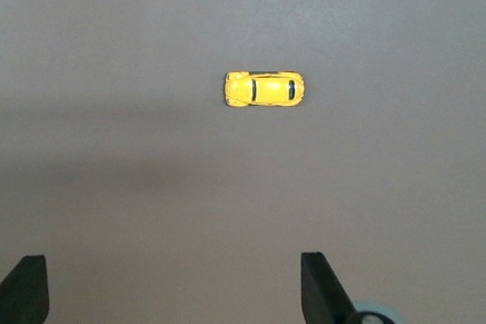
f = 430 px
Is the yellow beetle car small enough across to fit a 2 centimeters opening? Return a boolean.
false
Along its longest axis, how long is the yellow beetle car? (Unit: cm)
10.3 centimeters
